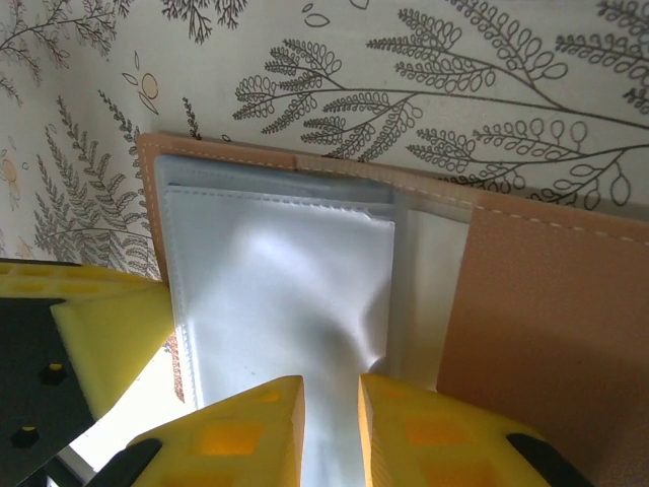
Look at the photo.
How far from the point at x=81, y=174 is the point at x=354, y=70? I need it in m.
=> 0.13 m.
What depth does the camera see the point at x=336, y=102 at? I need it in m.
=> 0.09 m.
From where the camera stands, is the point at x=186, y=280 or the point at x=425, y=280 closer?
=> The point at x=425, y=280.
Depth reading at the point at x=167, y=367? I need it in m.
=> 0.16 m.
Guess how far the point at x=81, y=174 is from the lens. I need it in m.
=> 0.15 m.
